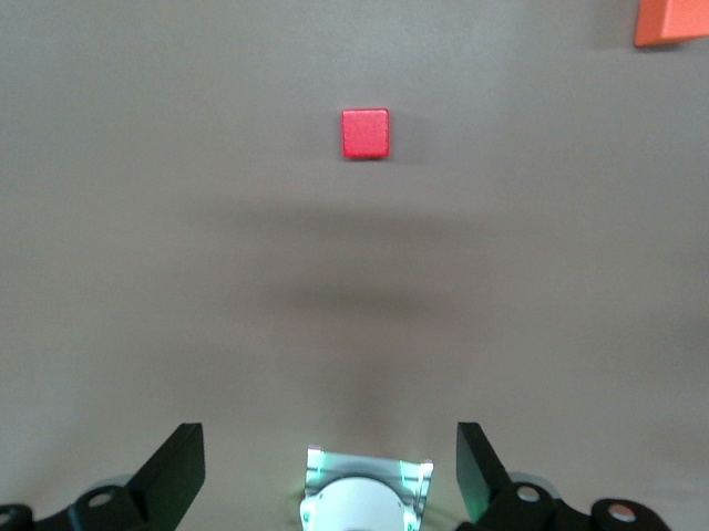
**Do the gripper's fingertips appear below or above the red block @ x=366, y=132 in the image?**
below

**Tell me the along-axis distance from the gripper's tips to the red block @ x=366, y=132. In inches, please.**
12.1 in

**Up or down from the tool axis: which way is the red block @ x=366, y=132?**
up

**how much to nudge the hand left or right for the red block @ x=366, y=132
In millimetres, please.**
right by 18 mm

